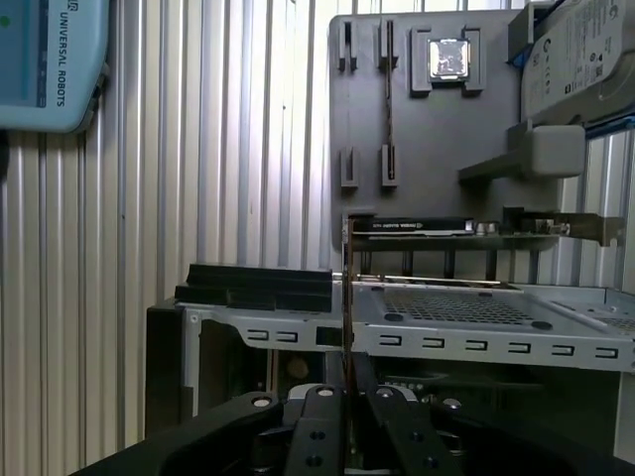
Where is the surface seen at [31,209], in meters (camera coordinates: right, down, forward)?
(-0.283, -0.032, 0.382)

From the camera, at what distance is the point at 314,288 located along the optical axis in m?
0.227

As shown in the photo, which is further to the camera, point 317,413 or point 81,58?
point 81,58

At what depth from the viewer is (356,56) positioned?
33.8cm

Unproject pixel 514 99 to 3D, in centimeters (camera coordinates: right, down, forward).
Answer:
(17.5, -12.7, 34.6)

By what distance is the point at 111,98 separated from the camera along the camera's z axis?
36.7 cm

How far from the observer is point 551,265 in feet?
1.195

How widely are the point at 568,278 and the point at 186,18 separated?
1.415 feet

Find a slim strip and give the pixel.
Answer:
(347, 297)

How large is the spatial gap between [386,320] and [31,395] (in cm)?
39.7

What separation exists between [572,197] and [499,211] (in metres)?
0.072

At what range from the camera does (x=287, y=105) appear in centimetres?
36.2

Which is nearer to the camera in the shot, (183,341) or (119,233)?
(183,341)

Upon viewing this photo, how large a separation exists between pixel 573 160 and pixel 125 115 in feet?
1.203

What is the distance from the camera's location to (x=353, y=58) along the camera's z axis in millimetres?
338

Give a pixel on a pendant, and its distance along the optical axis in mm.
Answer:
(51, 59), 330 mm

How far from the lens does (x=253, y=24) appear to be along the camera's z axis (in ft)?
1.175

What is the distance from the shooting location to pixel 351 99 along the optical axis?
353mm

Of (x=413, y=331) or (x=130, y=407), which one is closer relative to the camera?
(x=413, y=331)
